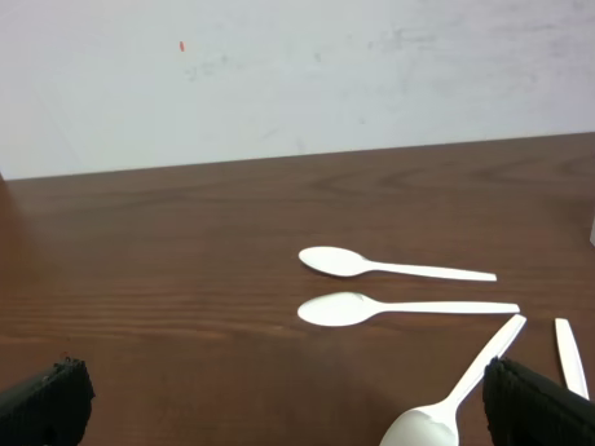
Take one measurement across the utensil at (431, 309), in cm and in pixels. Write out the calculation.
True size ≈ 17.0 cm
Endpoints: (298, 309), (519, 309)
Apparent size = 519 - 298 = 221 px
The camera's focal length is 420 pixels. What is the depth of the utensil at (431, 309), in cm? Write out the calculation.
Depth = focal length · true size / apparent size = 420 · 17.0 / 221 = 32.3 cm
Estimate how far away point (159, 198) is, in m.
0.553
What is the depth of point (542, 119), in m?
0.544
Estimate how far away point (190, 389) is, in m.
0.296
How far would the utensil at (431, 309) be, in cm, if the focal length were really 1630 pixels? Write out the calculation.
Depth = focal length · true size / apparent size = 1630 · 17.0 / 221 = 125.4 cm
